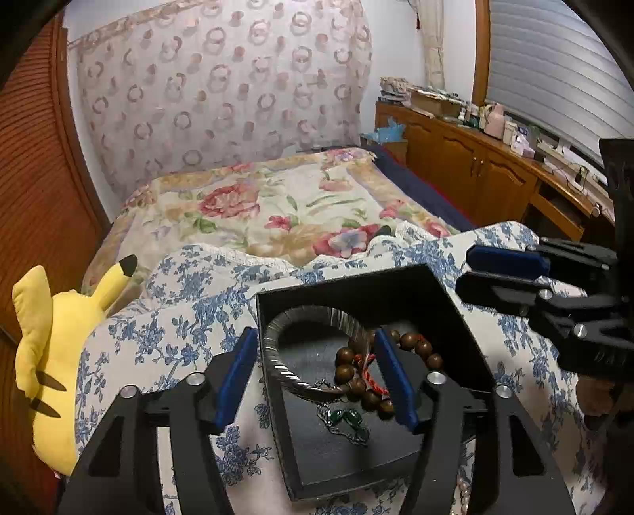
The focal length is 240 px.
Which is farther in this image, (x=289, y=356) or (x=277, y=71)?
(x=277, y=71)

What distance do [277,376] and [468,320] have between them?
188mm

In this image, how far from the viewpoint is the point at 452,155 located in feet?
4.13

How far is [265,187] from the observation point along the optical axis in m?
0.98

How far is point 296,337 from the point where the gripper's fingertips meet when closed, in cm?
6.3

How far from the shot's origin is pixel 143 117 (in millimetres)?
1179

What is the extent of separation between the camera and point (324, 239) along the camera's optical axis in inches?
26.95

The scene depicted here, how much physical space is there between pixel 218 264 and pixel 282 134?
1.56 m

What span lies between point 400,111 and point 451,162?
655 mm

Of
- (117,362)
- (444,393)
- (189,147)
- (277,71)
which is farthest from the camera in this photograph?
(189,147)

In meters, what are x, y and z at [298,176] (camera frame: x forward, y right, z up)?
(1.060, -0.085, 0.429)

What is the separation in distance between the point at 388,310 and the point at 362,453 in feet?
0.37

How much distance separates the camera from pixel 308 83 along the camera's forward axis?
148.3cm

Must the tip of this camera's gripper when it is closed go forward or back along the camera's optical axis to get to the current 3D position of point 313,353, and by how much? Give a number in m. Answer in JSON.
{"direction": "forward", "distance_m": 0.054}

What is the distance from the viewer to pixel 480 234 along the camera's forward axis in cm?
28.7

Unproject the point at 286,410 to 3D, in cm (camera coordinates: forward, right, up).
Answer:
(15.2, -2.1, -10.0)

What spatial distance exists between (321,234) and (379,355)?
62.8 cm

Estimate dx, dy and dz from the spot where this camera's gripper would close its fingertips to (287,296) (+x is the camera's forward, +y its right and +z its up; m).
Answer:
(0.029, -0.019, 0.017)

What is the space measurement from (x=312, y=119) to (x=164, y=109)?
1179 millimetres

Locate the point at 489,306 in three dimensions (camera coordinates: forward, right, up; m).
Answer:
(0.101, 0.089, -0.019)

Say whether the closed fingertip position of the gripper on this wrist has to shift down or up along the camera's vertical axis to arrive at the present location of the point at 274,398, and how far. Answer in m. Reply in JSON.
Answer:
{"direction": "down", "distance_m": 0.037}

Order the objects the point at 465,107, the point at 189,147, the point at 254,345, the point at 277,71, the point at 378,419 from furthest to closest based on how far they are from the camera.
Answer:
the point at 189,147
the point at 277,71
the point at 465,107
the point at 378,419
the point at 254,345

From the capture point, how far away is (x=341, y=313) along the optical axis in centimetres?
14.0

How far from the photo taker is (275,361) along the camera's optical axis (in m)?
0.12

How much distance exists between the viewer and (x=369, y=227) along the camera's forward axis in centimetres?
70.8

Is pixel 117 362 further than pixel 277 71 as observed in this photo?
No
